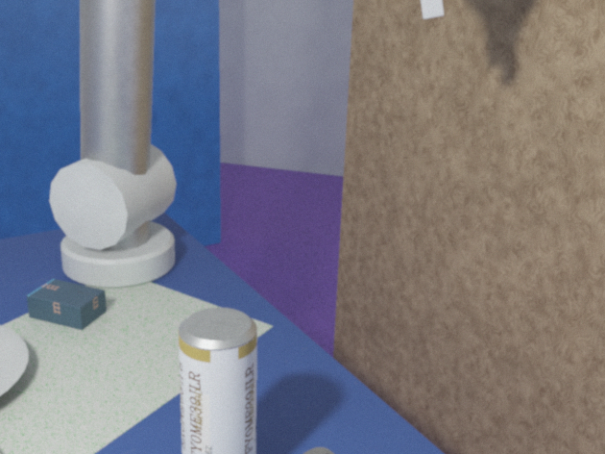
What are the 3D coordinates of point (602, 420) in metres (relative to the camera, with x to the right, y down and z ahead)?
(0.338, 0.218, 0.860)

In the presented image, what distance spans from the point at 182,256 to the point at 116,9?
12.24 inches

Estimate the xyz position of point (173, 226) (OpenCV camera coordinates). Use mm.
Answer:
(-172, -1, 1018)

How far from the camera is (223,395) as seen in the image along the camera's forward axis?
1.662 feet

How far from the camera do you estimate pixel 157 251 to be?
859 millimetres

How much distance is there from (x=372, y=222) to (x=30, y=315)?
0.567 m

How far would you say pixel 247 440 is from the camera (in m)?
0.532

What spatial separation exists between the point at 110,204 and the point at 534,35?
0.500 meters

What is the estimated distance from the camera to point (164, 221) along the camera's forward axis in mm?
1033

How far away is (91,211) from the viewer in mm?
820

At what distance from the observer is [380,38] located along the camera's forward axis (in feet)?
3.562

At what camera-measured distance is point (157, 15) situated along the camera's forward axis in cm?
222.8

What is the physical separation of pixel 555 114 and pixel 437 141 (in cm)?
20.2

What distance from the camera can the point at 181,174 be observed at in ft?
8.025

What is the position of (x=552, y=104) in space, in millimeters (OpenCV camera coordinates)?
(276, -135, 845)

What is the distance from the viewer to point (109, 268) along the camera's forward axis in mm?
832

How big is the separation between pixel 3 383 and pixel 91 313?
137 mm

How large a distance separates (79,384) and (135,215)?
0.214m

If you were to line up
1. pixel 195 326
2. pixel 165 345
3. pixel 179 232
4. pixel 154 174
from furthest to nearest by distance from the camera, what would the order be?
pixel 179 232 → pixel 154 174 → pixel 165 345 → pixel 195 326

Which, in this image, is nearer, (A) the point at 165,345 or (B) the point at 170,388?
(B) the point at 170,388

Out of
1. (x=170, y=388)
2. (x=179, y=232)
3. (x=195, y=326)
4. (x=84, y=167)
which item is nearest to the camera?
(x=195, y=326)
